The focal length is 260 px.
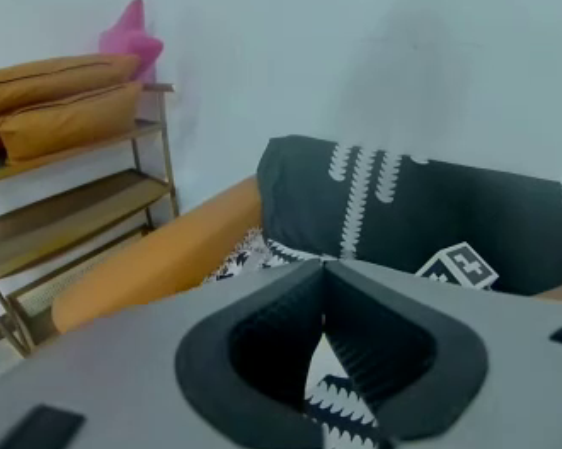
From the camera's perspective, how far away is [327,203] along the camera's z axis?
674mm

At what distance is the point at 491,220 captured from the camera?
49.5 centimetres

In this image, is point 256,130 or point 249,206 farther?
point 256,130

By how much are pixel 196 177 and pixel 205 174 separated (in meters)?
0.06

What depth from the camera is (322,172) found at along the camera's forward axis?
2.160 ft

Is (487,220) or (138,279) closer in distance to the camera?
(138,279)

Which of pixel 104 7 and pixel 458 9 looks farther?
pixel 104 7

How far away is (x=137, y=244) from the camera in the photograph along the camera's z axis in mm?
509

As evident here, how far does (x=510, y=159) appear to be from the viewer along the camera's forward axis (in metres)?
0.47

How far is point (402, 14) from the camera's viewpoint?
1.355 feet

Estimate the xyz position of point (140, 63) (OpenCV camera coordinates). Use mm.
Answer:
(-429, -431, 611)

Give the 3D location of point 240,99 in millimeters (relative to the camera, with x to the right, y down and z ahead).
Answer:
(-140, -396, 766)

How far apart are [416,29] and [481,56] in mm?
166

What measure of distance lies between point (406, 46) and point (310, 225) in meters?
0.53

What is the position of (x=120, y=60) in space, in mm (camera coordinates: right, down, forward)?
(-446, -394, 539)

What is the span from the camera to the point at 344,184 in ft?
2.10

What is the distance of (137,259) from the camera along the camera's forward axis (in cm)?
47.6

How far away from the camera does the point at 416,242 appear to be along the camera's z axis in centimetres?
59.9

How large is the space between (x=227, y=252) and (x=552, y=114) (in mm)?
836

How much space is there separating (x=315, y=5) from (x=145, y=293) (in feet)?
2.49

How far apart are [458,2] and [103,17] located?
3.706 feet
